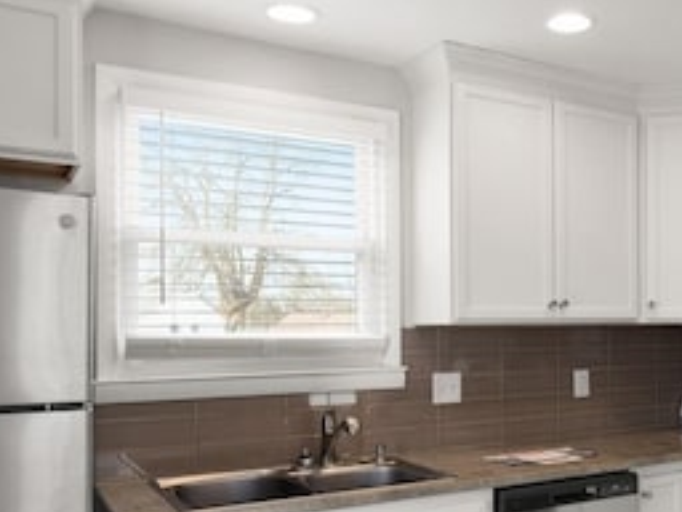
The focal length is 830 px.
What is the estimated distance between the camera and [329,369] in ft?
10.5

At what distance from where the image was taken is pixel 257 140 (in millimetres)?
3197

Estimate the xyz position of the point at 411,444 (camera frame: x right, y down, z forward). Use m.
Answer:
(0.28, 0.74, 3.26)

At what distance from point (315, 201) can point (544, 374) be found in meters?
1.23

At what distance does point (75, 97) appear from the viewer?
2520mm

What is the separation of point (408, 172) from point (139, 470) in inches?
57.7

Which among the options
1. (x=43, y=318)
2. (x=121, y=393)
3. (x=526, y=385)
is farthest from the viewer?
(x=526, y=385)

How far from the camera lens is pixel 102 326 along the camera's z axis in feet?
9.65

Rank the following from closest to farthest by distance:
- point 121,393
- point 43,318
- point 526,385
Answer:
1. point 43,318
2. point 121,393
3. point 526,385

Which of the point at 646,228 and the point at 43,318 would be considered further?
the point at 646,228

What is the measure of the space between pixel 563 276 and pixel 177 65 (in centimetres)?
157

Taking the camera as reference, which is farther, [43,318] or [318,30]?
[318,30]

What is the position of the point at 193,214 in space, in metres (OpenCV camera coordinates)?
(-0.48, -0.13, 3.09)

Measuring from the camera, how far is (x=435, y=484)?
2.61 meters

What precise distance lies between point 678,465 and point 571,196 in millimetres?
1163

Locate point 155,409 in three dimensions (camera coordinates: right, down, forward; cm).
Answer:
(-59, 52, 296)

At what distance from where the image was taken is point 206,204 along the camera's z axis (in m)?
3.11

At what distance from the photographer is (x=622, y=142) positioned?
340cm

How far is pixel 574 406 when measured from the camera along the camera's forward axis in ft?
11.7

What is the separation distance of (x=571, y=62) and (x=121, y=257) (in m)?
1.76

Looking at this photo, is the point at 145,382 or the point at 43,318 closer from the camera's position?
the point at 43,318

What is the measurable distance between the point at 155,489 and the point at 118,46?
144cm

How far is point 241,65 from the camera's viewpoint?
10.4ft
